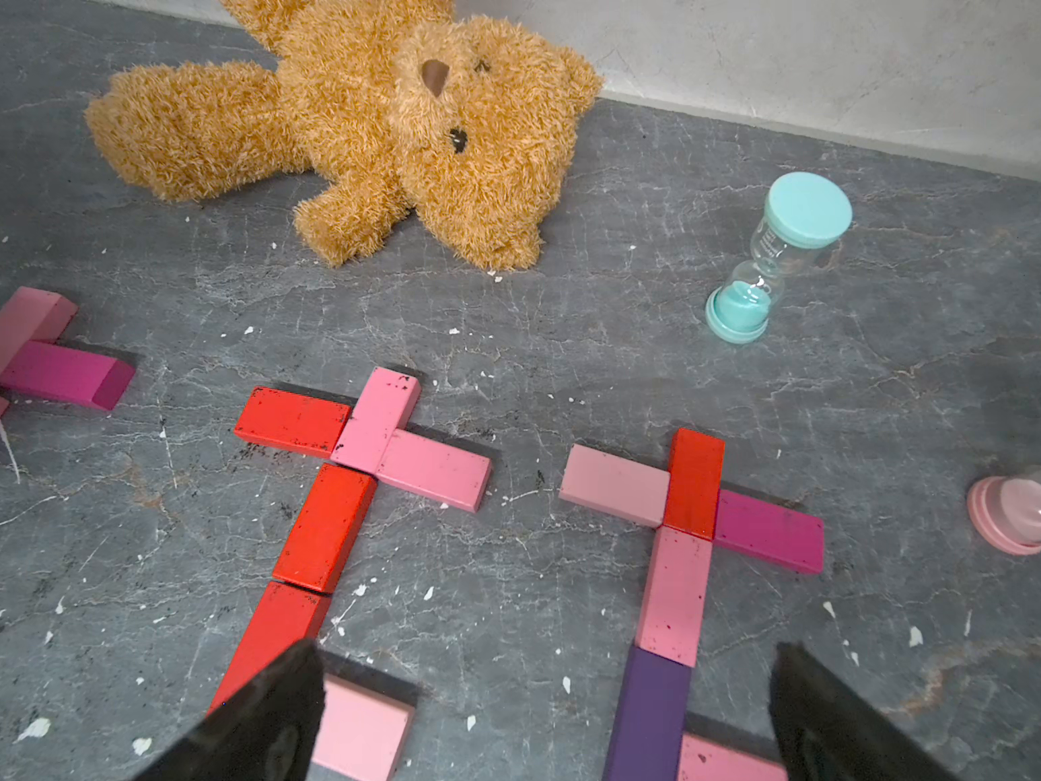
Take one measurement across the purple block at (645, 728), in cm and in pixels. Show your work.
Real span ≈ 3.3 cm
Opposite edges: (613, 722), (682, 735)
Apparent span = √((682 − 613)² + (735 − 722)²) = 70 px
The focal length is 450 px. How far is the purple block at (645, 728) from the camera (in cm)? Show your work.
Depth = focal length × real span / apparent span = 450 × 3.3 / 70 = 21.2 cm
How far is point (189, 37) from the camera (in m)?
0.423
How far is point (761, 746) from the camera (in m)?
0.227
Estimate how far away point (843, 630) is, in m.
0.250
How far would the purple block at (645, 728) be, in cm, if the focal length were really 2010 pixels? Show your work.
Depth = focal length × real span / apparent span = 2010 × 3.3 / 70 = 94.8 cm
